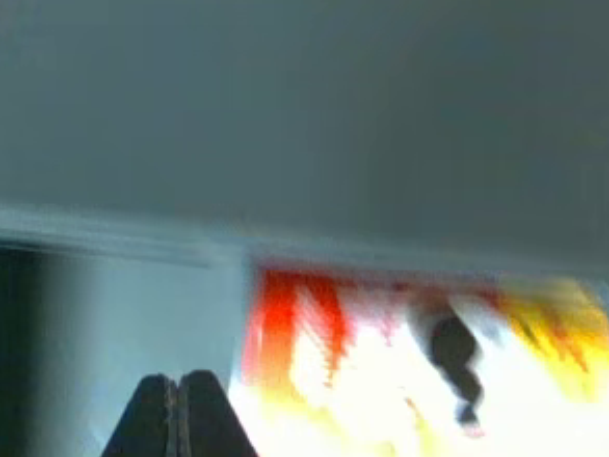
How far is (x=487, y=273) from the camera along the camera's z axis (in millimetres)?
166

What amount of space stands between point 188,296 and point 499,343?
0.372 feet

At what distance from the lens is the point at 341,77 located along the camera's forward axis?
0.176m

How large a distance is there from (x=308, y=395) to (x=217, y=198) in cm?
5.4

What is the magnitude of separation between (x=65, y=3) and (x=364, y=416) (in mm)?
139

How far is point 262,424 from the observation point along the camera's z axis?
0.576 feet

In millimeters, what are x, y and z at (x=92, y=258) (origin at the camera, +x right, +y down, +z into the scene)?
(-80, 12, 246)

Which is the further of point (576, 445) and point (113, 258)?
point (113, 258)

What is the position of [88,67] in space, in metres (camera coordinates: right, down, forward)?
(-0.060, -0.045, 0.178)

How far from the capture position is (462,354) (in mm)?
179

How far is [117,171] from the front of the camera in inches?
6.70

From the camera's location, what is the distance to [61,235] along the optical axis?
165mm

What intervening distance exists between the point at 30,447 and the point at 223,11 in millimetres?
182

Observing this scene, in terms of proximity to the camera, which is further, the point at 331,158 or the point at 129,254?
the point at 129,254

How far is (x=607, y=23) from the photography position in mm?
185

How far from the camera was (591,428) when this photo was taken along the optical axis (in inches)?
7.15

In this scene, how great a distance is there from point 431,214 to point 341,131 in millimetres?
29

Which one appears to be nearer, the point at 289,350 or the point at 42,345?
the point at 289,350

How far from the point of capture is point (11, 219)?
164 millimetres

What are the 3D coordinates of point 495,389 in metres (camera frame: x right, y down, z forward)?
(0.045, 0.039, 0.179)

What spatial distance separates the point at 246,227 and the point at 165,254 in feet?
0.289
